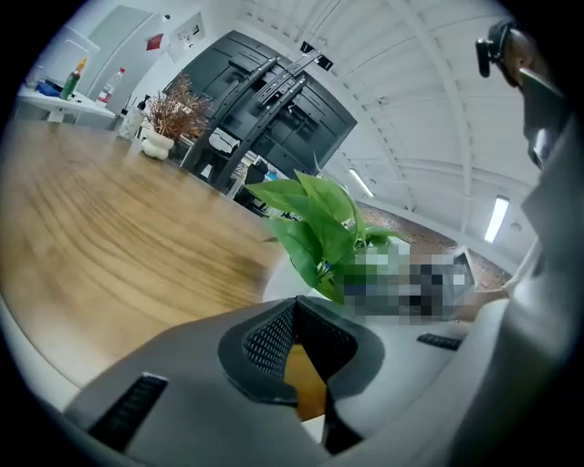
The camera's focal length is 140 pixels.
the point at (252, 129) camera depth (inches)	23.1
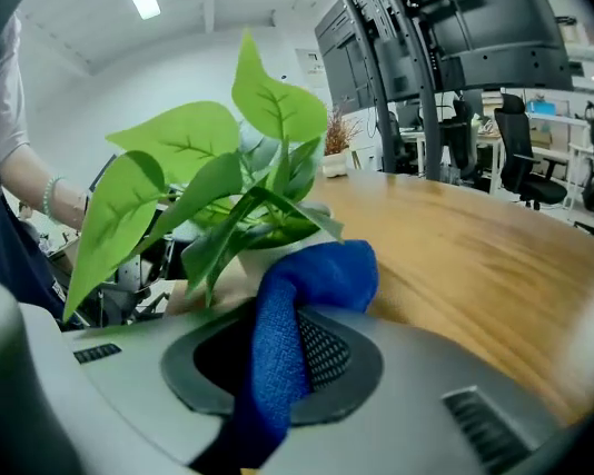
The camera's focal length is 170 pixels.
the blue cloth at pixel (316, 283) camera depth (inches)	4.3
